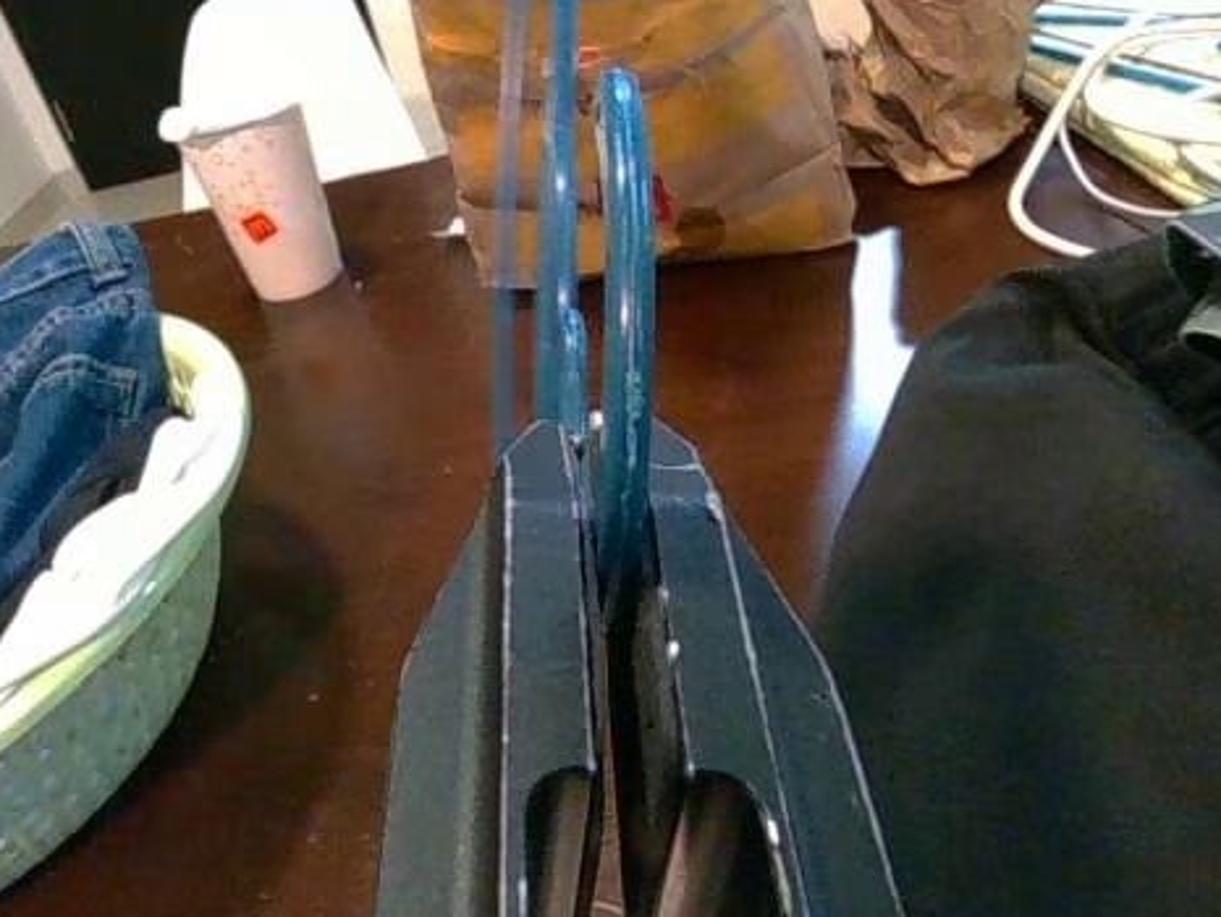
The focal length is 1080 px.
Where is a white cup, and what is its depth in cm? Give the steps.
Position in the image: (258, 171)
Endpoints: (232, 127), (279, 299)
Size in pixels = sqrt((279 - 232)^2 + (299 - 127)^2) = 178 px
Physical size ≈ 11.3 cm
Depth = focal length * physical size / size in pixels = 1080 * 11.3 / 178 = 68.6 cm
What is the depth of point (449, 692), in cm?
7.2
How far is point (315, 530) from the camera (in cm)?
45.9
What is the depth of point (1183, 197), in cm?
49.7
